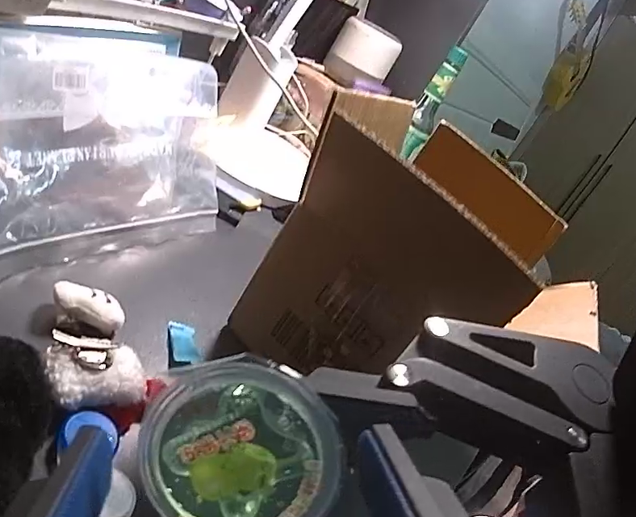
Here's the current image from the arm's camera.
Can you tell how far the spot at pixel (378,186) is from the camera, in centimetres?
24.4 cm

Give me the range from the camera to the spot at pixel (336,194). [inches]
10.5 in

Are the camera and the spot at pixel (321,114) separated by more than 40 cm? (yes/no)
yes

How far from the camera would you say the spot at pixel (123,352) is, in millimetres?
250 mm

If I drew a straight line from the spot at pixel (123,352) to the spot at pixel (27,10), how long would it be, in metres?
0.226 m

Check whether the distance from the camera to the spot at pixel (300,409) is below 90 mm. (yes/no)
no

